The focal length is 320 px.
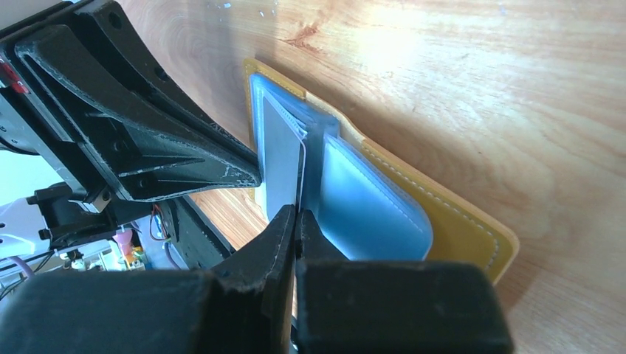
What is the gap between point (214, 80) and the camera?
0.770ft

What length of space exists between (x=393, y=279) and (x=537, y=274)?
94 millimetres

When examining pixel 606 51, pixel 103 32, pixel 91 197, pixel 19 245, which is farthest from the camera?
pixel 19 245

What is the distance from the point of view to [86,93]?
0.473ft

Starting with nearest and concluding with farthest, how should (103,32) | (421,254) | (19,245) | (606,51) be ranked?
(606,51) < (421,254) < (103,32) < (19,245)

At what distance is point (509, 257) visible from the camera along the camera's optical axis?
0.098m

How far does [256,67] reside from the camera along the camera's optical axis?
180mm

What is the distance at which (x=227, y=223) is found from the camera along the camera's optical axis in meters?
0.302

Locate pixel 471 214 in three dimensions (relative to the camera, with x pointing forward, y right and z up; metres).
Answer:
(0.102, 0.052, -0.013)

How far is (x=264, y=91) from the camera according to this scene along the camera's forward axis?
6.20 inches

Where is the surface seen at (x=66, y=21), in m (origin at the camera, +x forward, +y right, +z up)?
(0.152, -0.117, 0.075)

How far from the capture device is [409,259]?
10.7 centimetres

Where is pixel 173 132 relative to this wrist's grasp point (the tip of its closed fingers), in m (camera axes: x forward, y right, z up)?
(0.019, -0.067, 0.041)

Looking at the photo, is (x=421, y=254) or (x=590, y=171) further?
(x=421, y=254)

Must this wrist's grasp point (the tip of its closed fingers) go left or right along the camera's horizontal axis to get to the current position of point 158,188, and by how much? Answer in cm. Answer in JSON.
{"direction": "left", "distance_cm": 8.9}

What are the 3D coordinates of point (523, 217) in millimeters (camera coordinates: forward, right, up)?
(97, 66, -13)

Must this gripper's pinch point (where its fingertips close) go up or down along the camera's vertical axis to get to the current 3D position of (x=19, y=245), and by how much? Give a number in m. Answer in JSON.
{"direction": "down", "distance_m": 0.067}

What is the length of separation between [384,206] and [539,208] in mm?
45

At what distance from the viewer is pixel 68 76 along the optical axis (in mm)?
139

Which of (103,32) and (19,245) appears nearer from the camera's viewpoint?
(103,32)

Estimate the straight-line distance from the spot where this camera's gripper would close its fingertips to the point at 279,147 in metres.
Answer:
0.033

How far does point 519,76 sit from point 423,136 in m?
0.036

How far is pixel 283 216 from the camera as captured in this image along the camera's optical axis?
0.130 m

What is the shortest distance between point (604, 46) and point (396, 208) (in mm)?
66

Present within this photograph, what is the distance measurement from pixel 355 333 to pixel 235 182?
171 mm

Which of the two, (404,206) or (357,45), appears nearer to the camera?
(404,206)
